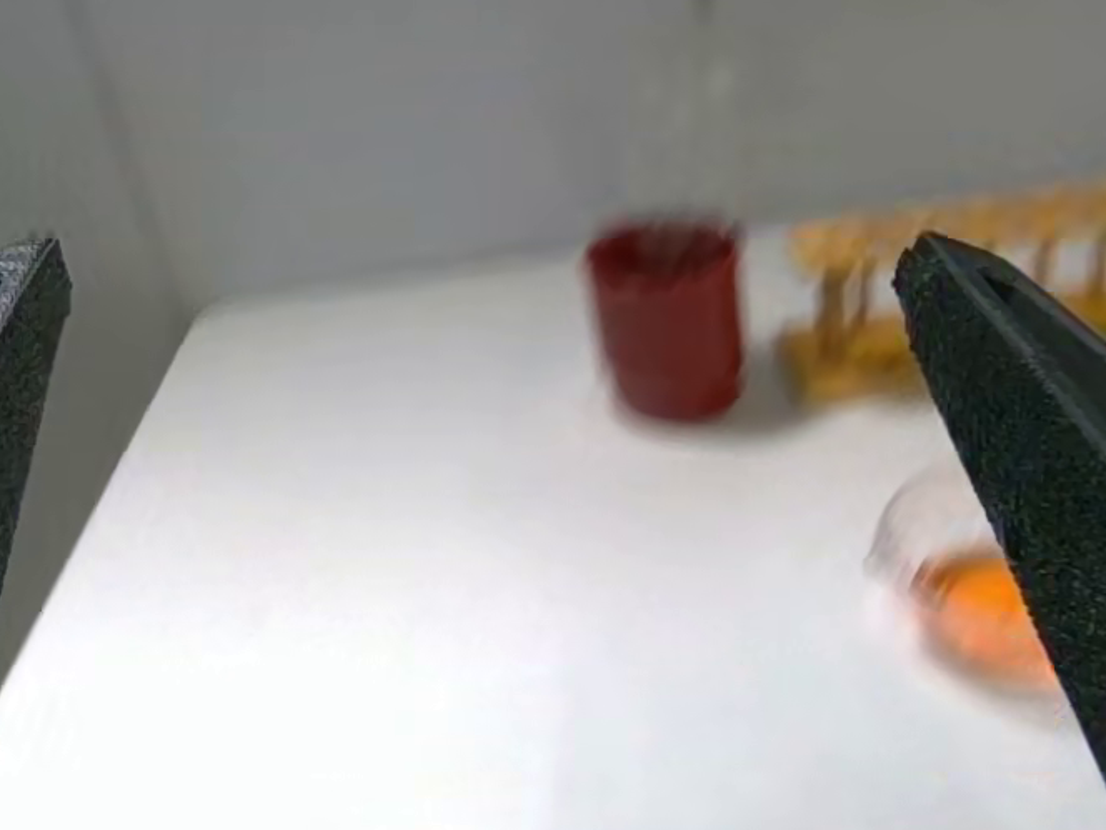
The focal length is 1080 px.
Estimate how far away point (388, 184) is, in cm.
75.5
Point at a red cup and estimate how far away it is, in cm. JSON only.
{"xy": [670, 369], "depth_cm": 53.9}
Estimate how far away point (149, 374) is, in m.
0.87
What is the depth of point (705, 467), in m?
0.52
